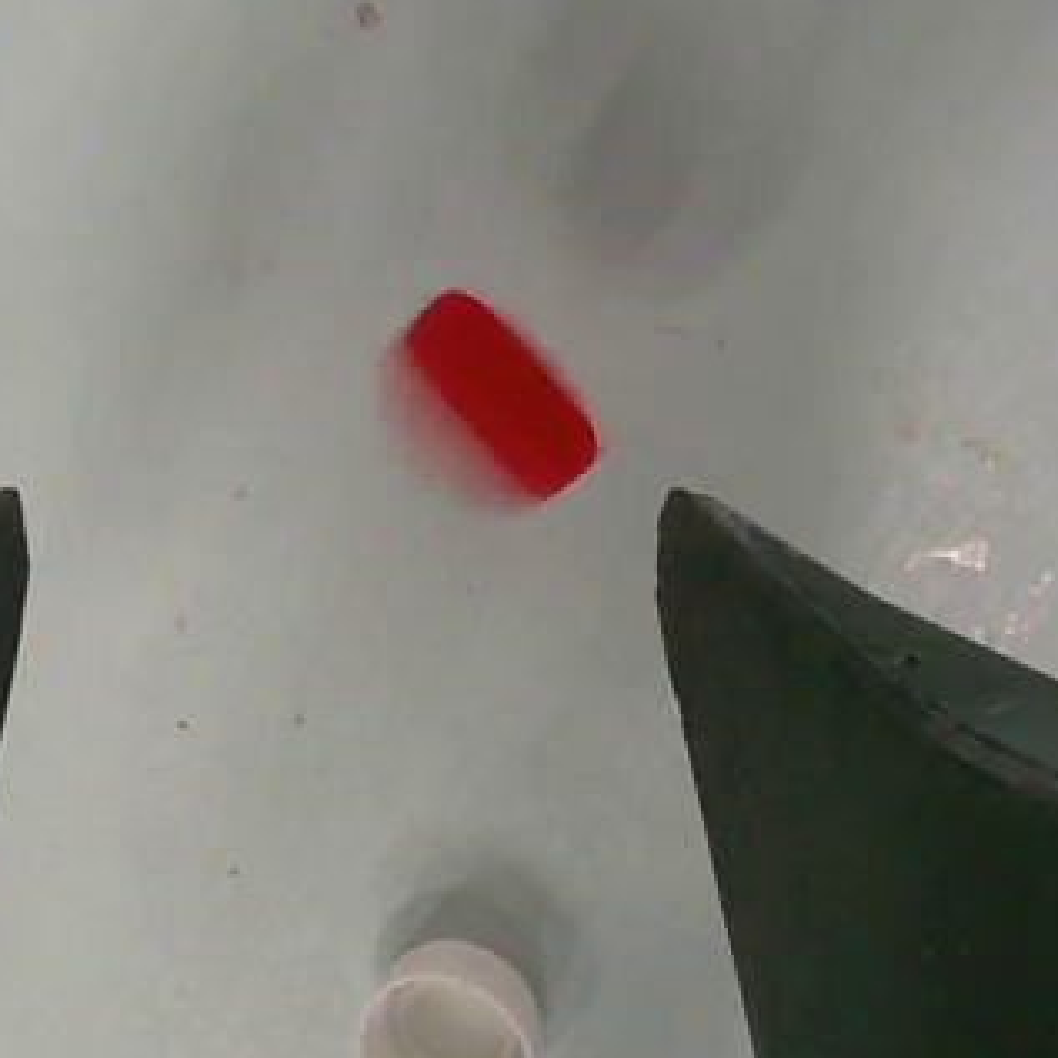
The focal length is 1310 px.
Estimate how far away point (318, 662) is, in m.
0.235
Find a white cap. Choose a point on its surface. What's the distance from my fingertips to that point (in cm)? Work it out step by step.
Where the fingertips would meet: pixel (338, 523), depth: about 14.9 cm
White cap: pixel (448, 1042), depth: about 23.0 cm
Forward = object depth - fingertip depth = 23.0 - 14.9 = 8.1 cm
Right of the fingertips: about 1.9 cm
Down from the fingertips: about 10.2 cm
Distance = sqrt(forward^2 + right^2 + down^2) = sqrt(8.1^2 + 1.9^2 + 10.2^2) = 13.2 cm
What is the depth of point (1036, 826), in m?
0.068
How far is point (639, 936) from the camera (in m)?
0.222
